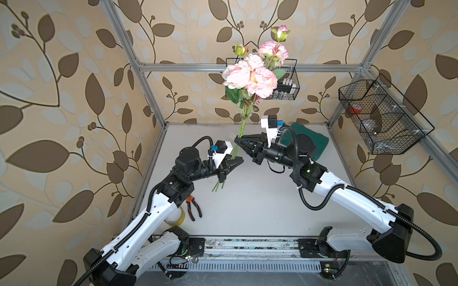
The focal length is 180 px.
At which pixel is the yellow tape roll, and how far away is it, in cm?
(180, 221), 80.5 cm
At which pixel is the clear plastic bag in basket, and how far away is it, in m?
(369, 125), 0.811 m
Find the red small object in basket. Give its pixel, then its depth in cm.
(352, 109), 83.5 cm
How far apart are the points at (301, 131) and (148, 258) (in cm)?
101.1
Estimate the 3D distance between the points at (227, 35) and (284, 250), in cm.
100.1
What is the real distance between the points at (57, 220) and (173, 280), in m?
0.450
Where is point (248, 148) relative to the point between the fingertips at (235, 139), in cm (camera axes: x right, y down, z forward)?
4.4, 3.0, 1.2
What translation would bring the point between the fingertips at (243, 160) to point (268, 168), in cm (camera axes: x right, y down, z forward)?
8.3, 2.5, -3.4
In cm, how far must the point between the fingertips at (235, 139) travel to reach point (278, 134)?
13.6
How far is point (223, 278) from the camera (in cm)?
69.0
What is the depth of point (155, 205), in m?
0.470
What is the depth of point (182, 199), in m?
0.508
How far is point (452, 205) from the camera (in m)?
0.558
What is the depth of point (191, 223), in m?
0.821
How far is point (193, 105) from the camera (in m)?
1.141
